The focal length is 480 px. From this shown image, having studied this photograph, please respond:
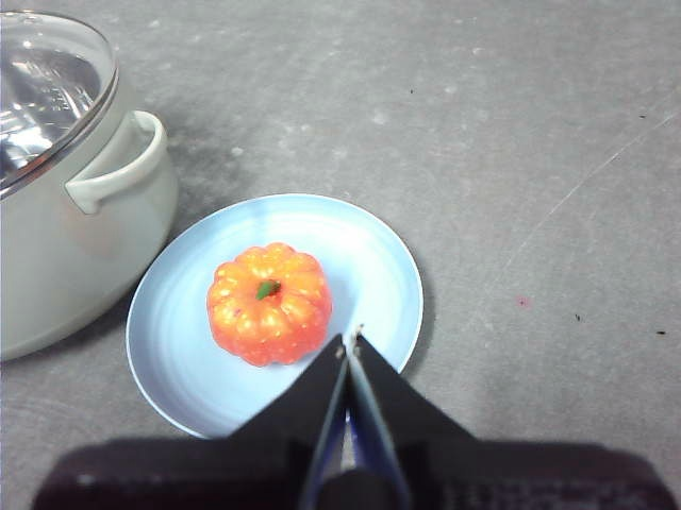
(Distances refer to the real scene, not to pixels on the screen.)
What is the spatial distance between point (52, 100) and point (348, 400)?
40.4 cm

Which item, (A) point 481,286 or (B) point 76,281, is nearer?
(B) point 76,281

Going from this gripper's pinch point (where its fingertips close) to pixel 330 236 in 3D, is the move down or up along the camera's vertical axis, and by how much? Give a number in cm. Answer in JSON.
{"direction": "up", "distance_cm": 4.0}

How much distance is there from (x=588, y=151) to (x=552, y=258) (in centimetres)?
13.5

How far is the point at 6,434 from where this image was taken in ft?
1.01

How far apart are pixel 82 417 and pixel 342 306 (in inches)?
7.25

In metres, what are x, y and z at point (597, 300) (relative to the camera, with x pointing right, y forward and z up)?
(0.177, 0.343, -0.033)

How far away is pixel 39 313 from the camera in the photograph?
11.53 inches

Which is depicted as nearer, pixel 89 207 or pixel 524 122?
pixel 89 207

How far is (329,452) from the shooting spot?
0.311ft

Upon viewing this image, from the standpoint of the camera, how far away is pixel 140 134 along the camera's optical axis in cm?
31.5

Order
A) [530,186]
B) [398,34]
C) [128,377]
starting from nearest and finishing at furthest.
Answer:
[128,377]
[530,186]
[398,34]

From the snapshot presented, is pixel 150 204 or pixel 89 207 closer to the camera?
pixel 89 207

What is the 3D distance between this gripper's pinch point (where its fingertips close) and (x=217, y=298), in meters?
0.18

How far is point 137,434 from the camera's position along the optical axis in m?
0.30

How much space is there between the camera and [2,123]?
0.40 m

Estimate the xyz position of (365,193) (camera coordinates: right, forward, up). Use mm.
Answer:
(14, 423, 53)

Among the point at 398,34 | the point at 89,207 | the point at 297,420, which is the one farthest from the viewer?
the point at 398,34

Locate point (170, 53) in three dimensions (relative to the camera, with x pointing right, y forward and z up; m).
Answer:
(-0.218, 0.589, 0.245)

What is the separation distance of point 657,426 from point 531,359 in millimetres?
78

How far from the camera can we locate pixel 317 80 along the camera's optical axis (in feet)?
1.76

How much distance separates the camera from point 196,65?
56.9cm

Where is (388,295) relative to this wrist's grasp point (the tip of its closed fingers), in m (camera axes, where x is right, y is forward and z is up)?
(0.029, 0.216, -0.005)

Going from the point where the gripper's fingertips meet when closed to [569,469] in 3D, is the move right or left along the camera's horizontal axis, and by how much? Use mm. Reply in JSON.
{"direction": "right", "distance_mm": 25}

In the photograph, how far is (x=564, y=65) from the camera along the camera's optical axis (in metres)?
0.53

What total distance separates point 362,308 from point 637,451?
0.617 feet

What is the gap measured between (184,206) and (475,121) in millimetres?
288
